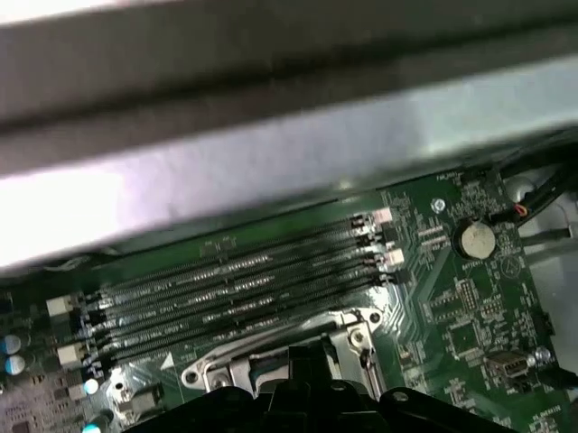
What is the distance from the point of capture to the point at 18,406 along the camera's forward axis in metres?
0.156

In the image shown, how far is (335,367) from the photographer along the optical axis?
17.1 centimetres

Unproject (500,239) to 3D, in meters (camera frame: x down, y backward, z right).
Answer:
(0.011, -0.199, 0.120)

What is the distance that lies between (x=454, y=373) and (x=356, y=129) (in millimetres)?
197

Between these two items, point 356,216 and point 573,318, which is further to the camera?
point 573,318

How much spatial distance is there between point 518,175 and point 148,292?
0.226 meters

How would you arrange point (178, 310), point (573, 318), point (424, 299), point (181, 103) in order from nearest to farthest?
point (181, 103) < point (178, 310) < point (424, 299) < point (573, 318)

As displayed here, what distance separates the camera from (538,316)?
7.72 inches

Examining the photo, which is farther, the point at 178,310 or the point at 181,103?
the point at 178,310

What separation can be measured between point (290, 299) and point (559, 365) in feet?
0.556

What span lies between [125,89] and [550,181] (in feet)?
0.844

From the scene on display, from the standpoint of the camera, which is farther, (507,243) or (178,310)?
(507,243)

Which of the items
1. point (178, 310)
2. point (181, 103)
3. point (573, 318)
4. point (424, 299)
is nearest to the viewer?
point (181, 103)

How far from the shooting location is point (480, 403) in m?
0.188

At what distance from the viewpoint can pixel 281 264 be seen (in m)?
0.177

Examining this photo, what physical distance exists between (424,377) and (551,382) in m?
0.073

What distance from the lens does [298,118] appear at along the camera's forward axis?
0.031m

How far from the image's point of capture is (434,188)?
7.70 inches

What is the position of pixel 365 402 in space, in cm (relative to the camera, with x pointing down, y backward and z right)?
(5.2, -10.1, 2.2)

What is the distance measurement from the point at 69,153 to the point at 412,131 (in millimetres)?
29

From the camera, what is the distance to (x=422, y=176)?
0.195 metres

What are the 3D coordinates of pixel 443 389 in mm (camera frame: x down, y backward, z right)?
(89, -186, 82)

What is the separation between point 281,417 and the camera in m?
0.089
